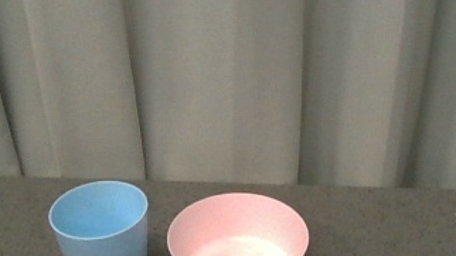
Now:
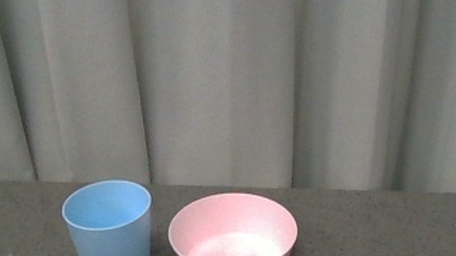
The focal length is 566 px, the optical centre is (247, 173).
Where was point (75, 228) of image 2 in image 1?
[63, 237]
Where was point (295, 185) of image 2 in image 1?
[301, 182]
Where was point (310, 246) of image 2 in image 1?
[321, 251]
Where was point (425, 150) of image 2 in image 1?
[441, 145]
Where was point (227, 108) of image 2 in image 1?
[229, 99]
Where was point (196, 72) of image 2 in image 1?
[195, 60]
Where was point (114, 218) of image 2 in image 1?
[106, 225]
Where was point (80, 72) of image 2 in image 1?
[68, 60]
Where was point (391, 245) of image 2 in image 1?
[408, 249]
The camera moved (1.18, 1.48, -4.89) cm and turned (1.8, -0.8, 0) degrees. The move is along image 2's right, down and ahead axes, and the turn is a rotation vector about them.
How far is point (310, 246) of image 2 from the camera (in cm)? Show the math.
Same point in image 1: (321, 251)
Lens distortion: small
Without the rotation = (321, 251) rotated by (-1.8, 0.8, 0) degrees = (329, 269)
Parallax in y = 269 - 246 = 23 px
Pixels from centre = 269 - 173 = 96 px
Depth = (focal length * move down - pixels from centre * move ahead) / parallax = (566 * 1.48 - 96 * (-4.89)) / 23 = (837.68 - (-469.44)) / 23 = 1307.12 / 23 = 56.8 cm
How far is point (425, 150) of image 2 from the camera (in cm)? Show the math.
Same point in image 1: (441, 145)
Lens distortion: small
Without the rotation = (441, 145) rotated by (-1.8, 0.8, 0) degrees = (450, 163)
Parallax in x = 450 - 425 = 25 px
Pixels from centre = 450 - 247 = 203 px
Depth = (focal length * move right - pixels from centre * move ahead) / parallax = (566 * 1.18 - 203 * (-4.89)) / 25 = (667.88 - (-992.67)) / 25 = 1660.55 / 25 = 66.4 cm
